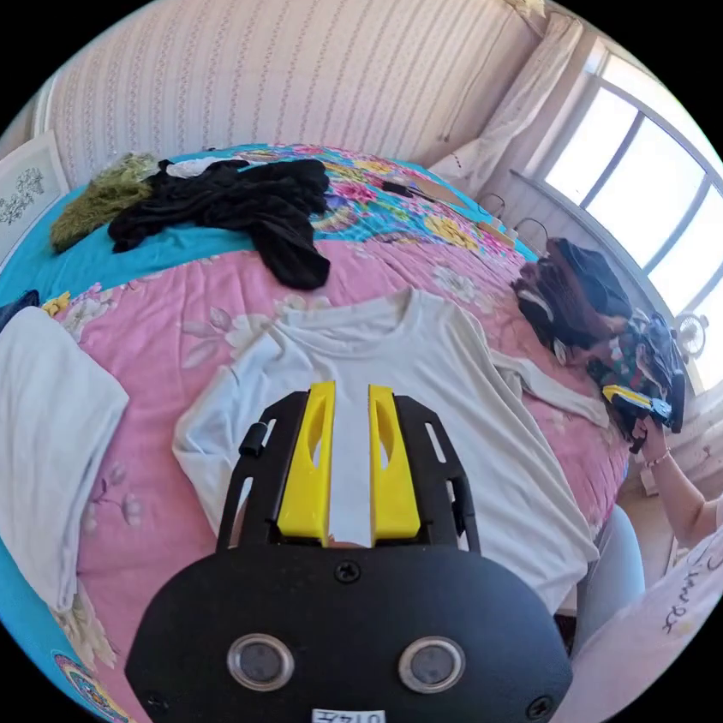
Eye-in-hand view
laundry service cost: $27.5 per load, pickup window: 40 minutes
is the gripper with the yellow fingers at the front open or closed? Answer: open, with a gap between the fingers
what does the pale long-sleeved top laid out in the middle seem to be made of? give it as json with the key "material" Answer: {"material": "fabric"}
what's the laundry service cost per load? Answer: $27.5 per load
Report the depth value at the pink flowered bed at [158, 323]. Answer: 26.0 centimetres.
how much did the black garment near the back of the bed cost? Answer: can't tell from the photo
